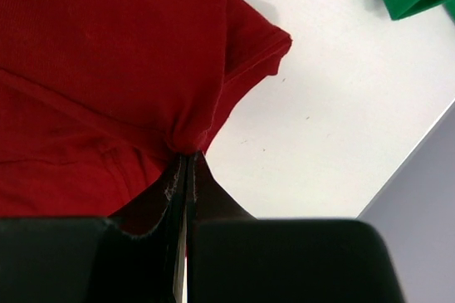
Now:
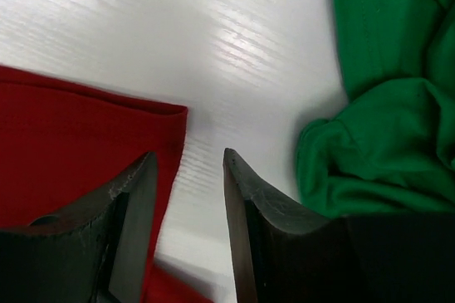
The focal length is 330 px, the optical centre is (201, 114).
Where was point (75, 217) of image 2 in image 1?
on the gripper
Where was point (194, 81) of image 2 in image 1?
out of view
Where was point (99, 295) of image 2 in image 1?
on the gripper
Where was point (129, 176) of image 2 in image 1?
on the gripper
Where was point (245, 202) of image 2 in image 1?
on the gripper
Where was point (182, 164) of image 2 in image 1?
out of view
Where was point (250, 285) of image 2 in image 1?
on the gripper
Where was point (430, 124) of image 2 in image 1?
out of view
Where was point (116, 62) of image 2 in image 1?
out of view
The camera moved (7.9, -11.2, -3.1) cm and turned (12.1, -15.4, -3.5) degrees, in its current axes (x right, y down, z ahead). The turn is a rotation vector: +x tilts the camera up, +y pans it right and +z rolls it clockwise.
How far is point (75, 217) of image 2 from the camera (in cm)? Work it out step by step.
In image 1: it moves with the camera, so can't triangulate
Depth ≈ 7.6 cm
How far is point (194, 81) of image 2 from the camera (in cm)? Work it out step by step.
In image 1: out of view, so can't triangulate
Depth ≈ 16.5 cm
